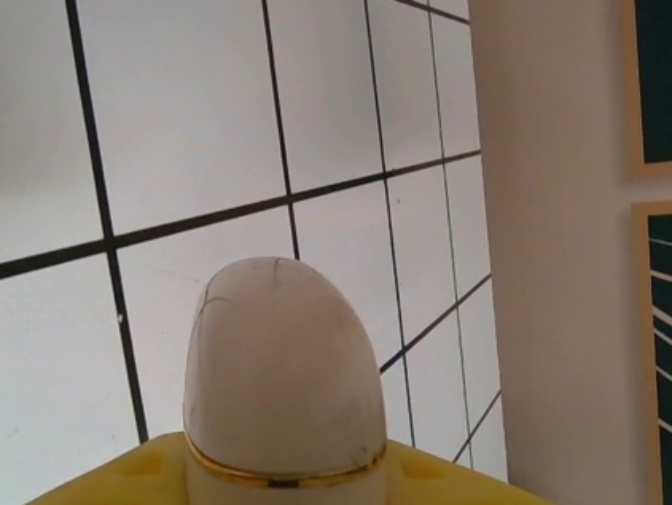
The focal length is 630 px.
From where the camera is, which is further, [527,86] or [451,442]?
[527,86]

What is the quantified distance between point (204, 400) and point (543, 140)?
1.766 ft

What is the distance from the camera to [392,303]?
35.5 cm

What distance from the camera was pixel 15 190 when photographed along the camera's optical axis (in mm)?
149

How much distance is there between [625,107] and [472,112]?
0.129 m

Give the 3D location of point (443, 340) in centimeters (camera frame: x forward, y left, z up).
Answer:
(42.8, -7.0, -5.8)

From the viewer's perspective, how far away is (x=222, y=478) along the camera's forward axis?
0.203 ft

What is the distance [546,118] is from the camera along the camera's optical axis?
1.810 feet

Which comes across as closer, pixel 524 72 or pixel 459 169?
pixel 459 169

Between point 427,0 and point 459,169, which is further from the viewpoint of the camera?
point 459,169

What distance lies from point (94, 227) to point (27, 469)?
0.066m

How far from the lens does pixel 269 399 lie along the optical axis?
6.1 cm

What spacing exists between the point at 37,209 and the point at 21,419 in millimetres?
53

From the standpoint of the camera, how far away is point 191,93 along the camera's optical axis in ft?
0.688

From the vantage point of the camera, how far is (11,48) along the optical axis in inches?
5.87

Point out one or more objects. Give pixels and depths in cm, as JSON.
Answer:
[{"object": "pale egg-shaped case", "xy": [281, 387], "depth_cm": 6.1}]

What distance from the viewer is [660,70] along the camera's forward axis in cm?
51.3

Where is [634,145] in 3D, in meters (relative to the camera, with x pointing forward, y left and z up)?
(0.530, -0.237, 0.086)
